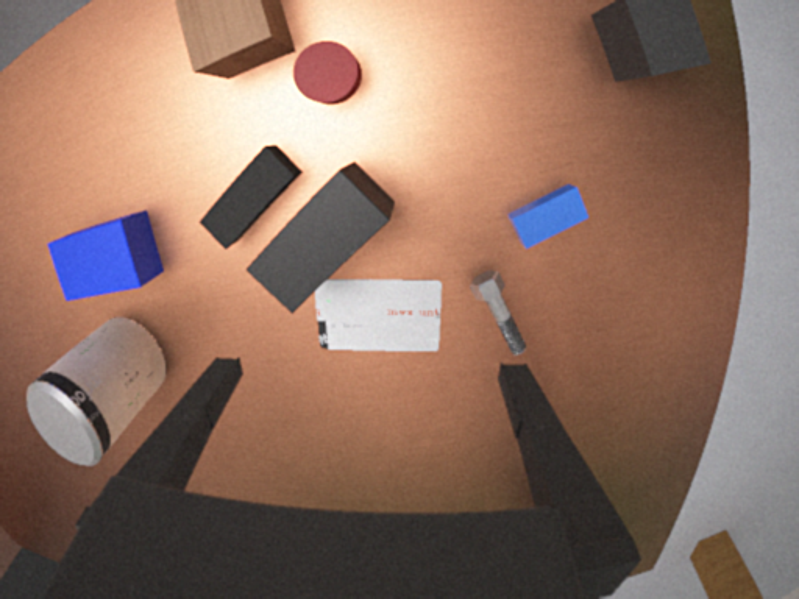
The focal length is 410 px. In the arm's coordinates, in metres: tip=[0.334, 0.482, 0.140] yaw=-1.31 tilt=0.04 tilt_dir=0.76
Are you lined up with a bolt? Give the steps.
Bolt: at (490, 292)
Spot straight below the gripper: (394, 230)
Offset right in the picture ≈ 0.062 m
Offset up in the picture ≈ -0.033 m
Picture right, in the arm's axes = (cos(yaw), sin(yaw)) = (cos(-1.31), sin(-1.31)) = (0.258, -0.966)
Picture up, in the arm's axes = (-sin(yaw), cos(yaw)) = (0.966, 0.258)
Move = offset right · picture right + offset up · picture up = 0.062 · (0.258, -0.966) + (-0.033) · (0.966, 0.258) = (-0.016, -0.068) m
Target = tip + move = (0.334, 0.482) + (-0.016, -0.068) = (0.318, 0.414) m
Distance to move = √((-0.016)² + (-0.068)²) = 0.070 m
Lined up (within 0.02 m)? 0.070 ≥ 0.02, so no
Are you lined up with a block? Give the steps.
Block: at (322, 236)
Spot straight below the gripper: (394, 230)
Offset right in the picture ≈ -0.034 m
Offset up in the picture ≈ 0.011 m
Picture right, in the arm's axes = (cos(yaw), sin(yaw)) = (cos(-1.31), sin(-1.31)) = (0.258, -0.966)
Picture up, in the arm's axes = (-sin(yaw), cos(yaw)) = (0.966, 0.258)
Move = offset right · picture right + offset up · picture up = -0.034 · (0.258, -0.966) + 0.011 · (0.966, 0.258) = (0.002, 0.036) m
Target = tip + move = (0.334, 0.482) + (0.002, 0.036) = (0.336, 0.518) m
Distance to move = √(0.002² + 0.036²) = 0.036 m
Lined up (within 0.02 m)? 0.036 ≥ 0.02, so no
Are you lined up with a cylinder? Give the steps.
Cylinder: at (326, 72)
Spot straight below the gripper: (394, 230)
Offset right in the picture ≈ -0.038 m
Offset up in the picture ≈ 0.099 m
Picture right, in the arm's axes = (cos(yaw), sin(yaw)) = (cos(-1.31), sin(-1.31)) = (0.258, -0.966)
Picture up, in the arm's axes = (-sin(yaw), cos(yaw)) = (0.966, 0.258)
Move = offset right · picture right + offset up · picture up = -0.038 · (0.258, -0.966) + 0.099 · (0.966, 0.258) = (0.086, 0.062) m
Target = tip + move = (0.334, 0.482) + (0.086, 0.062) = (0.420, 0.544) m
Distance to move = √(0.086² + 0.062²) = 0.106 m
Lined up (within 0.02 m)? 0.106 ≥ 0.02, so no
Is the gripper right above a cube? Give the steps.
Cube: at (233, 35)
Spot straight below the gripper: (394, 230)
Offset right in the picture ≈ -0.083 m
Offset up in the picture ≈ 0.120 m
Picture right, in the arm's axes = (cos(yaw), sin(yaw)) = (cos(-1.31), sin(-1.31)) = (0.258, -0.966)
Picture up, in the arm's axes = (-sin(yaw), cos(yaw)) = (0.966, 0.258)
Move = offset right · picture right + offset up · picture up = -0.083 · (0.258, -0.966) + 0.120 · (0.966, 0.258) = (0.095, 0.111) m
Target = tip + move = (0.334, 0.482) + (0.095, 0.111) = (0.429, 0.593) m
Distance to move = √(0.095² + 0.111²) = 0.146 m
Lined up (within 0.02 m)? 0.146 ≥ 0.02, so no
